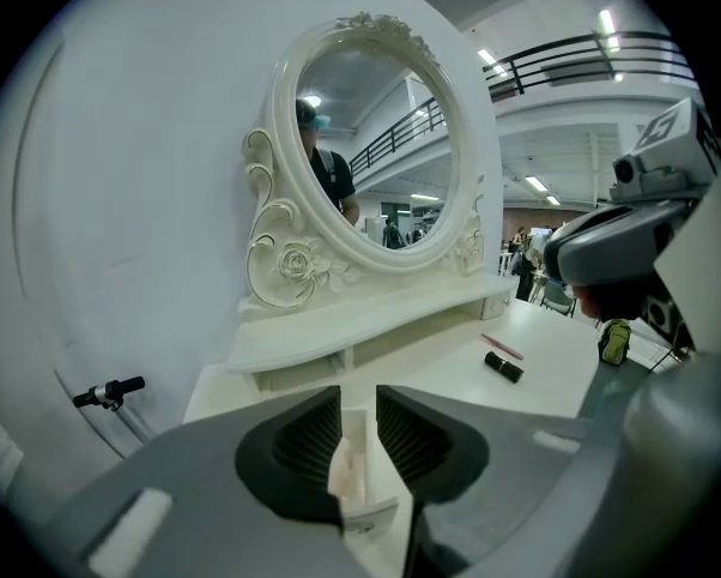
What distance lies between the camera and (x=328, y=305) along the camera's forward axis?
0.356 metres

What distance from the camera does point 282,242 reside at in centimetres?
28.8

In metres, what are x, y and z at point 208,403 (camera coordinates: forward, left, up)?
(0.210, 0.249, -0.186)

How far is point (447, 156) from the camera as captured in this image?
2.759 m

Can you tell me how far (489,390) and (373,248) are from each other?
326mm

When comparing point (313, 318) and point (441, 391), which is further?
point (313, 318)

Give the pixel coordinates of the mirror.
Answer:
[373, 156]

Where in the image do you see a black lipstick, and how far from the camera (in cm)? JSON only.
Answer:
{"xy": [503, 368], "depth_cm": 25.1}

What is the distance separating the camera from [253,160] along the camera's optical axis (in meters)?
0.235

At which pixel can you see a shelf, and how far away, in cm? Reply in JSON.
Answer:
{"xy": [365, 324], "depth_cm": 28.3}

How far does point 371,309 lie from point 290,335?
155 millimetres

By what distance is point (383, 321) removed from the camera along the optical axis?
28.7 cm

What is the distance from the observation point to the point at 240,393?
23.9 centimetres

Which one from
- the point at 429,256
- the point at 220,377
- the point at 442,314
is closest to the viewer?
the point at 220,377

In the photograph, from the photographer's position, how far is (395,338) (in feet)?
1.294

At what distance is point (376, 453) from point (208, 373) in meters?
0.344

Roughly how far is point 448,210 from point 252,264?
19.98 inches

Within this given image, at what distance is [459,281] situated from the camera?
1.648 feet

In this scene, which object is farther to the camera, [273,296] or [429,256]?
[429,256]

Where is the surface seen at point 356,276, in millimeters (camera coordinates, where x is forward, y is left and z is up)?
(369, 8, 26)
